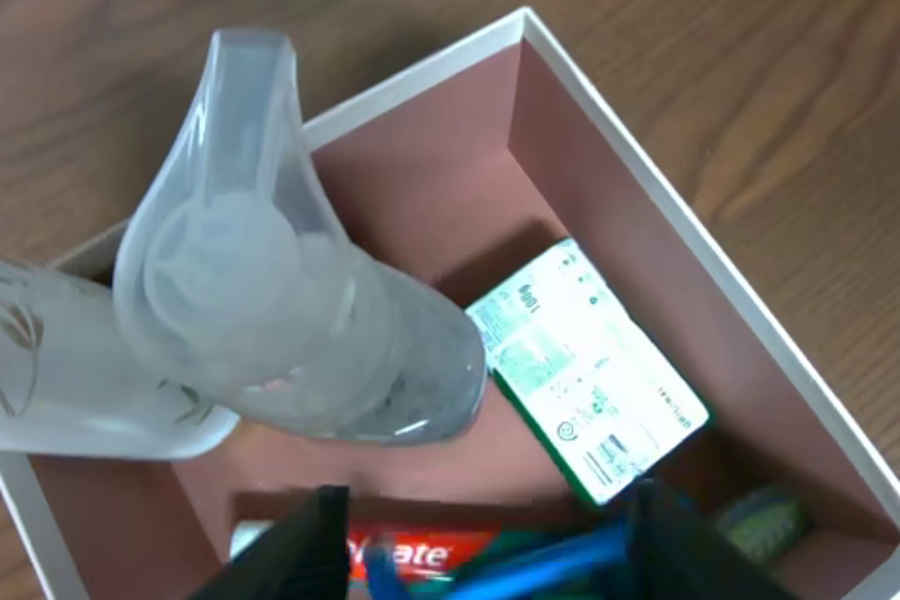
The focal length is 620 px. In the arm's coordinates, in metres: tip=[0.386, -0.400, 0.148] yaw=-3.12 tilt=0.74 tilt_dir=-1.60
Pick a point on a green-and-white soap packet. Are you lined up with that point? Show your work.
Green-and-white soap packet: pixel (595, 382)
Spot straight below the gripper: (456, 493)
Gap right in the picture ≈ 0.048 m
Gap up in the picture ≈ 0.038 m
Picture right, in the arm's axes = (cos(yaw), sin(yaw)) = (cos(-3.12), sin(-3.12)) = (-1.000, -0.022)
Picture up, in the arm's axes = (-sin(yaw), cos(yaw)) = (0.022, -1.000)
Move = gap right × picture right + gap up × picture up = 0.048 × (-1.000, -0.022) + 0.038 × (0.022, -1.000) = (-0.047, -0.039) m
Target = tip + move = (0.386, -0.400) + (-0.047, -0.039) = (0.339, -0.439) m
Distance to move = √((-0.047)² + (-0.039)²) = 0.061 m
Lined up (within 0.02 m)? 0.061 ≥ 0.02, so no
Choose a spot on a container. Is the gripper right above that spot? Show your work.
Container: pixel (728, 280)
Spot straight below the gripper: (456, 493)
Gap right in the picture ≈ 0.072 m
Gap up in the picture ≈ 0.057 m
Picture right, in the arm's axes = (cos(yaw), sin(yaw)) = (cos(-3.12), sin(-3.12)) = (-1.000, -0.022)
Picture up, in the arm's axes = (-sin(yaw), cos(yaw)) = (0.022, -1.000)
Move = gap right × picture right + gap up × picture up = 0.072 × (-1.000, -0.022) + 0.057 × (0.022, -1.000) = (-0.071, -0.059) m
Target = tip + move = (0.386, -0.400) + (-0.071, -0.059) = (0.315, -0.459) m
Distance to move = √((-0.071)² + (-0.059)²) = 0.092 m
Lined up (within 0.02 m)? 0.092 ≥ 0.02, so no
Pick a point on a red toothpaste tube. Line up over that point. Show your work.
Red toothpaste tube: pixel (414, 557)
Spot straight below the gripper: (456, 493)
Gap right in the picture ≈ -0.014 m
Gap up in the picture ≈ -0.021 m
Picture right, in the arm's axes = (cos(yaw), sin(yaw)) = (cos(-3.12), sin(-3.12)) = (-1.000, -0.022)
Picture up, in the arm's axes = (-sin(yaw), cos(yaw)) = (0.022, -1.000)
Move = gap right × picture right + gap up × picture up = -0.014 × (-1.000, -0.022) + (-0.021) × (0.022, -1.000) = (0.014, 0.021) m
Target = tip + move = (0.386, -0.400) + (0.014, 0.021) = (0.400, -0.379) m
Distance to move = √(0.014² + 0.021²) = 0.025 m
Lined up to begin with (within 0.02 m)? 0.025 ≥ 0.02, so no
